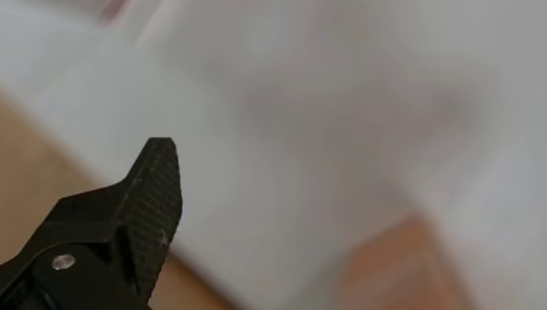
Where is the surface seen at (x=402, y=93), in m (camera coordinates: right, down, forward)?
(0.072, -0.034, 0.343)

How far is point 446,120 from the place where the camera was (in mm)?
341

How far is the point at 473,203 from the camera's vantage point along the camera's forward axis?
1.135 ft

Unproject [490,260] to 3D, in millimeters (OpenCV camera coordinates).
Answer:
(124, 61, 350)

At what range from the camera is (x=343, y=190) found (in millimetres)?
353

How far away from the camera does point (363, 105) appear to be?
1.135ft

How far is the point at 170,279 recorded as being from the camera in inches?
14.63

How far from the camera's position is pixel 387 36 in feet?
1.114

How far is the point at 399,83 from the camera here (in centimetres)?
34.2

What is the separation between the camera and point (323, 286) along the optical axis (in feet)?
1.188

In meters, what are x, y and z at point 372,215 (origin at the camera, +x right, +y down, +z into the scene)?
(0.056, 0.034, 0.353)

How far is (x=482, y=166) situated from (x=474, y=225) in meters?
0.034

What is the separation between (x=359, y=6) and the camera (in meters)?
0.339
